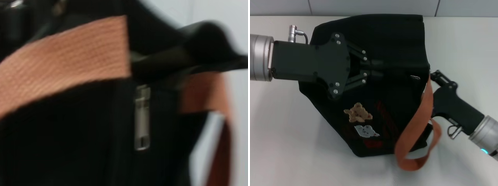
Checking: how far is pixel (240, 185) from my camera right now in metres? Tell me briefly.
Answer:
0.510m from the camera.
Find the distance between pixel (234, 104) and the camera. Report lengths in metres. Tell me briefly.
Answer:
I'd say 0.537m.
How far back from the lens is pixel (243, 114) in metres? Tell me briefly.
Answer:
It's roughly 0.523m from the lens.
